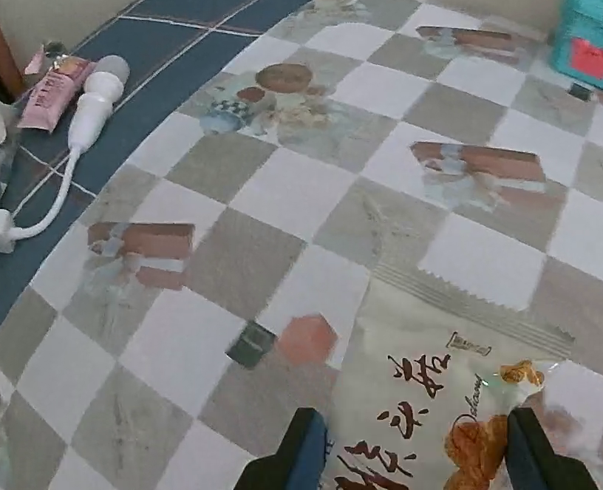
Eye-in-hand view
Which is nearer to us in this shot, the surface at (544, 480) or the surface at (287, 195)?
That would be the surface at (544, 480).
Would you say the surface at (309, 216) or the surface at (482, 267) is farther from the camera?
That's the surface at (309, 216).
From the camera's point of view, is the surface at (358, 39) or the surface at (553, 202) farther away?
That would be the surface at (358, 39).
Report the depth value at the surface at (204, 430).
The camera is 223 mm from the surface at (204, 430).
